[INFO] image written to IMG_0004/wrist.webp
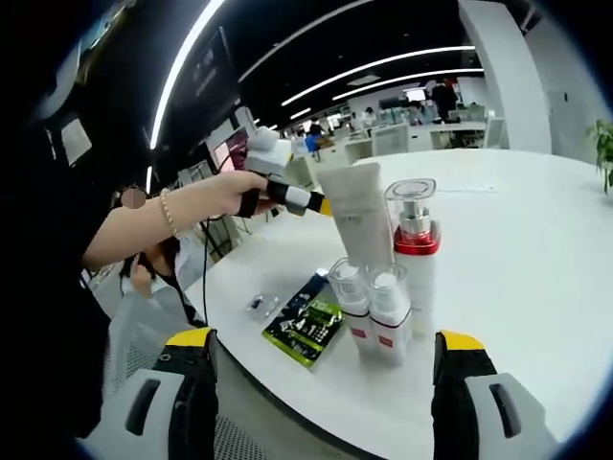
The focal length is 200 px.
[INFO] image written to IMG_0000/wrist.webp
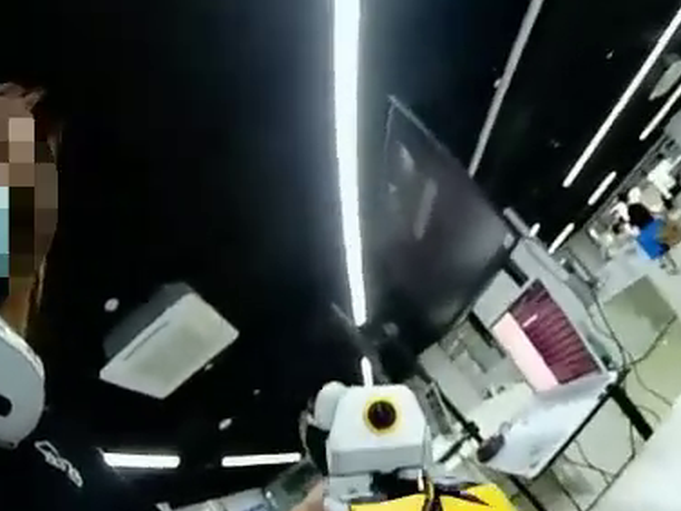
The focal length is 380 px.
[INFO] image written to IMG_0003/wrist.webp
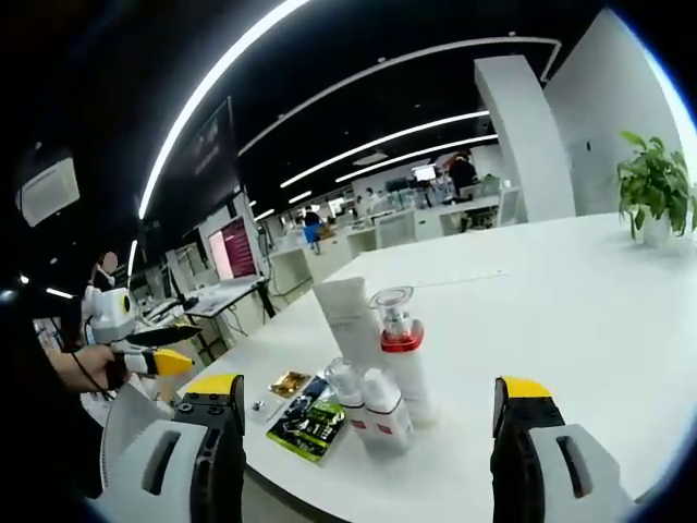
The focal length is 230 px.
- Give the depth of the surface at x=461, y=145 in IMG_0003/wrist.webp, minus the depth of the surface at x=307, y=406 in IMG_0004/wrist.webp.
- 179.6 inches
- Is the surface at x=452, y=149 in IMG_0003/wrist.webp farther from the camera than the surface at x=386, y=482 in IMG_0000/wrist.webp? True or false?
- true
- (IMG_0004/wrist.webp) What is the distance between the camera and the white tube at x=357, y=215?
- 6.7 inches
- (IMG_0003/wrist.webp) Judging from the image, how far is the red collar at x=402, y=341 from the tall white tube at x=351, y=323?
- 2.1 inches
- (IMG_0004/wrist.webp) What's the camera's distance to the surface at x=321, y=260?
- 15.9 inches
